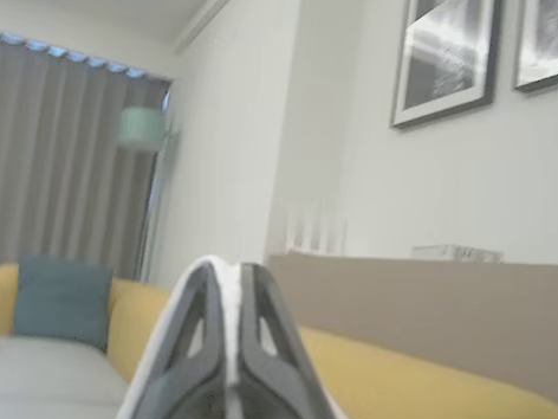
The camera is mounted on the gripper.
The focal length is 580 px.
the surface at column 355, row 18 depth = 2.4 meters.
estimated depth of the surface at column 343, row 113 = 2.3 meters.
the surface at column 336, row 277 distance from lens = 1.7 meters.
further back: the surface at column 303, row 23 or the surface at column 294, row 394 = The surface at column 303, row 23.
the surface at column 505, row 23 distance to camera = 1.6 meters.
